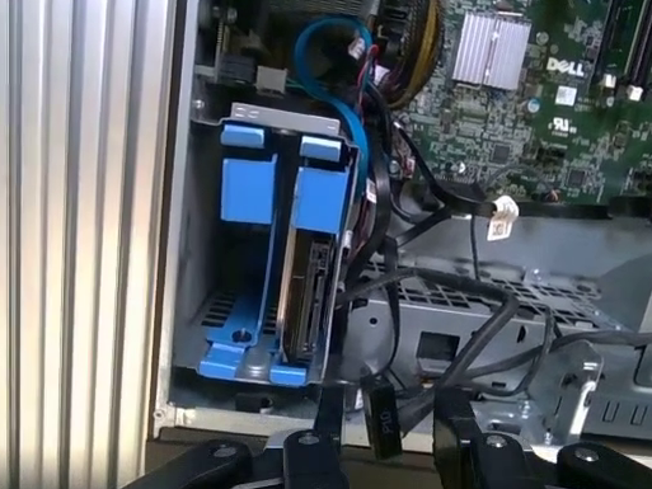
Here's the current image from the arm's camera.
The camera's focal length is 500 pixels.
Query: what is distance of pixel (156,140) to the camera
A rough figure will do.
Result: The depth is 36 cm.
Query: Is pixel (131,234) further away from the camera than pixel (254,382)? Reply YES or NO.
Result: YES
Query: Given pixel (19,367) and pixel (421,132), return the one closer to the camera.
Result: The closer one is pixel (421,132).
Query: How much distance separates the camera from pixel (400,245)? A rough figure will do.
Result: That's 35 cm.
